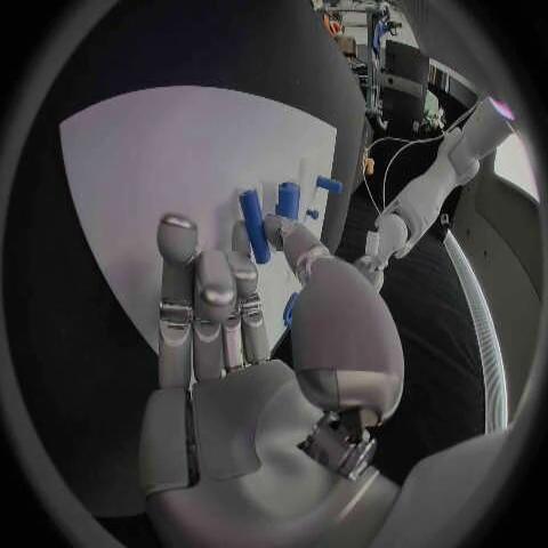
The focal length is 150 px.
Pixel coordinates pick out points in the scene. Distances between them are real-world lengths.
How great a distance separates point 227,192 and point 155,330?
0.361ft

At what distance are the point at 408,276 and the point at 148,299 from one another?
1737 mm

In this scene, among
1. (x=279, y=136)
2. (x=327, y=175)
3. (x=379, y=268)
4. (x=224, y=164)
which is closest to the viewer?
(x=224, y=164)

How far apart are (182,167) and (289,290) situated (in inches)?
10.80

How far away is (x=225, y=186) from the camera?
117mm

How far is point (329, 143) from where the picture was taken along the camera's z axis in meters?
0.25

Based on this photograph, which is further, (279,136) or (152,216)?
(279,136)

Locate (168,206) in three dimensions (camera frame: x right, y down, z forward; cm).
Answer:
(-6.8, -3.5, 8.5)

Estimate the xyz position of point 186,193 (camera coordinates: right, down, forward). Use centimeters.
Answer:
(-5.9, -4.4, 9.2)

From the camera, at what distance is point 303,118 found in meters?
0.16

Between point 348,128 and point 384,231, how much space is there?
0.829 feet

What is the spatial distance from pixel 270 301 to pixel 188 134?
224 mm

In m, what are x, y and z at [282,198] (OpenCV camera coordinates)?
(0.012, -0.060, 0.146)

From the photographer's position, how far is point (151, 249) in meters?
0.08

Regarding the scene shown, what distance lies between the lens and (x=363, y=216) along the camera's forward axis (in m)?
1.88

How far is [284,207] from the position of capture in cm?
15.1

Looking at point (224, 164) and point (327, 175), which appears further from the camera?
point (327, 175)

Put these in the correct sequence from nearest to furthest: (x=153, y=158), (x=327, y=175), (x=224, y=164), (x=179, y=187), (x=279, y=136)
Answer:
(x=153, y=158) < (x=179, y=187) < (x=224, y=164) < (x=279, y=136) < (x=327, y=175)

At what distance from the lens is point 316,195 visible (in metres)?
0.27

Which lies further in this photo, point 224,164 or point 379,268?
point 379,268

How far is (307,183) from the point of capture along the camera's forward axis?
22.2 cm

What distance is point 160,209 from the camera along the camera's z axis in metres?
0.08
